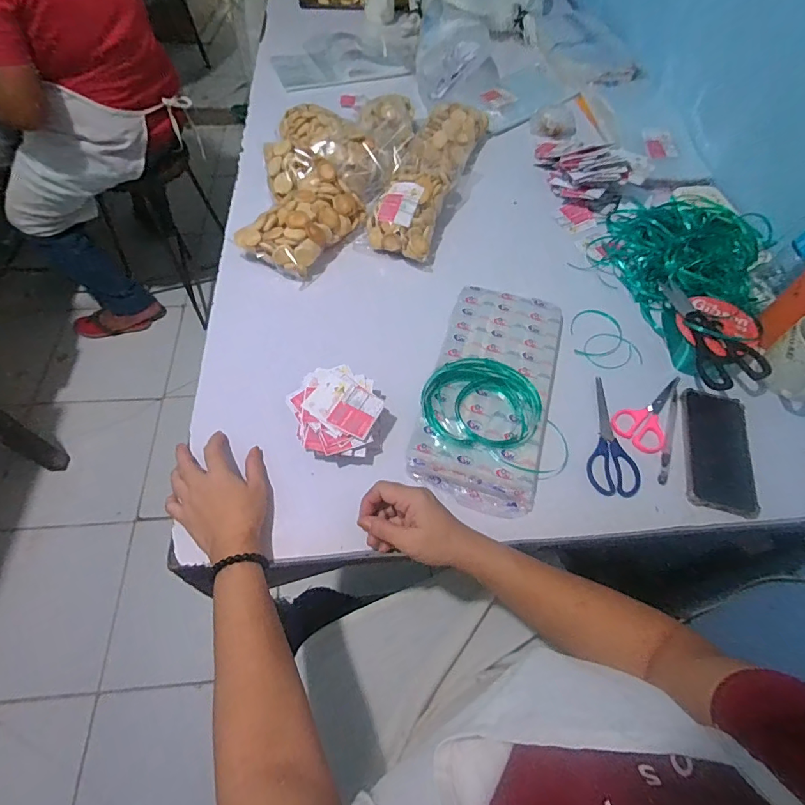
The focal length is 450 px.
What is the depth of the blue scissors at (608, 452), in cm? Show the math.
Opposite edges: (594, 381), (639, 488)
Real size across the view ≈ 15.2 cm
Size in the image = √((639 − 594)² + (488 − 381)²) = 116 px
Depth = focal length × real size / size in the image = 450 × 15.2 / 116 = 59.0 cm
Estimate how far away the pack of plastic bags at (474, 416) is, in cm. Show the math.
Opposite edges: (512, 294), (467, 507)
Real size across the view ≈ 29.8 cm
Size in the image = √((512 − 467)² + (507 − 294)²) = 218 px
Depth = focal length × real size / size in the image = 450 × 29.8 / 218 = 61.5 cm
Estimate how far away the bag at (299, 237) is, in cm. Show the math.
Opposite edges: (267, 265), (346, 190)
Real size across the view ≈ 17.8 cm
Size in the image = √((346 − 267)² + (265 − 190)²) = 109 px
Depth = focal length × real size / size in the image = 450 × 17.8 / 109 = 73.5 cm
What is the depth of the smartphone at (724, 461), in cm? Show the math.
Opposite edges: (716, 395), (724, 512)
Real size across the view ≈ 14.7 cm
Size in the image = √((724 − 716)² + (512 − 395)²) = 117 px
Depth = focal length × real size / size in the image = 450 × 14.7 / 117 = 56.5 cm
